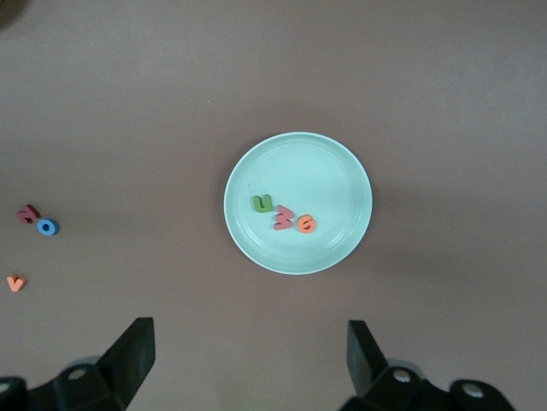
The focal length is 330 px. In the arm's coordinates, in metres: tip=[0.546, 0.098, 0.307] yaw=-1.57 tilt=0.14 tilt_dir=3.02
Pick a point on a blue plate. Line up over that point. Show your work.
Blue plate: at (310, 175)
Spot straight below the gripper: (269, 193)
Error right in the image ≈ 0.056 m
Error up in the image ≈ 0.024 m
Image right, in the arm's axes = (cos(yaw), sin(yaw)) = (cos(-1.57), sin(-1.57)) = (0.001, -1.000)
Image up, in the arm's axes = (-sin(yaw), cos(yaw)) = (1.000, 0.001)
Move = error right × image right + error up × image up = 0.056 × (0.001, -1.000) + 0.024 × (1.000, 0.001) = (0.024, -0.056) m
New position = tip + move = (0.546, 0.098) + (0.024, -0.056) = (0.570, 0.042) m
Length of the move = √(0.024² + (-0.056)²) = 0.061 m
Already lined up (within 0.02 m)? 0.061 ≥ 0.02, so no
